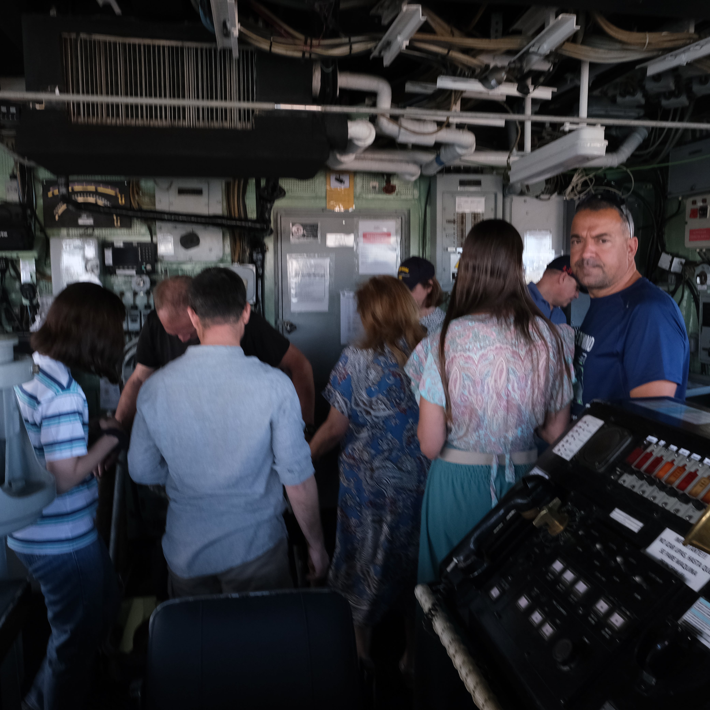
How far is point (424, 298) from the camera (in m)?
3.168
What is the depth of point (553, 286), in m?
3.197
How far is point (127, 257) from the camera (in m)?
4.000
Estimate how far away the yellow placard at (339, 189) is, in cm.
421.9
